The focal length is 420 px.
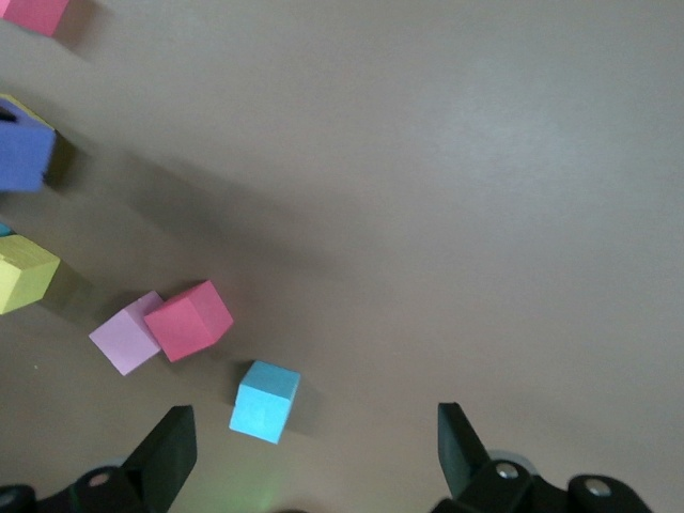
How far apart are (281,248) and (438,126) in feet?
0.707

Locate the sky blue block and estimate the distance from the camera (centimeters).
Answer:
[264,401], 45.8 centimeters

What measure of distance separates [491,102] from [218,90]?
0.930 ft

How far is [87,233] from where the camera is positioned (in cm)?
49.3

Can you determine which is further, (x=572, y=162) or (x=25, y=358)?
(x=25, y=358)

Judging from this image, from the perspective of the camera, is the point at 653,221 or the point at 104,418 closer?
the point at 653,221

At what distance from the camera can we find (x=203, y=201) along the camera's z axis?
1.540 ft

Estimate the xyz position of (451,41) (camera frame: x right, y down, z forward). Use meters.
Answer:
(0.106, -0.214, 0.405)

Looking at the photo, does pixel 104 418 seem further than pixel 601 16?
Yes

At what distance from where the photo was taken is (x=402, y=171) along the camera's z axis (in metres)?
0.440

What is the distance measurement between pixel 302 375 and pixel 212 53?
1.241ft

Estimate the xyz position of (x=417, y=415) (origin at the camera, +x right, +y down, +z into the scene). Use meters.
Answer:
(0.090, 0.193, 0.507)

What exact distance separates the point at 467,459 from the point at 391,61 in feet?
1.294

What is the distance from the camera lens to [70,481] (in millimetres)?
589

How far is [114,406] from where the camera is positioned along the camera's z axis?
550 millimetres

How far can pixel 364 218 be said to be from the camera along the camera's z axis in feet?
1.495

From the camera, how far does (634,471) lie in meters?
0.496

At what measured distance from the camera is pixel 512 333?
0.470 m
